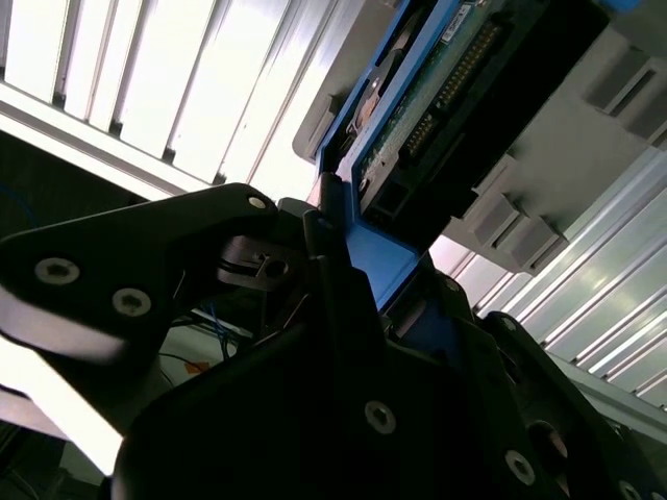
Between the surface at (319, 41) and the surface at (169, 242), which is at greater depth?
The surface at (319, 41)
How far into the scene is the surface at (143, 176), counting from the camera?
About 31.1 centimetres
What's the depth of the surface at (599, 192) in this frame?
About 29.0 centimetres
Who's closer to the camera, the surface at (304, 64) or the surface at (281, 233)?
The surface at (281, 233)
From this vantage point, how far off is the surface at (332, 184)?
About 14.9 centimetres
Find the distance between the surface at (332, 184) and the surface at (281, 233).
About 4.3 centimetres
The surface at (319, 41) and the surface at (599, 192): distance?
About 21.9 centimetres
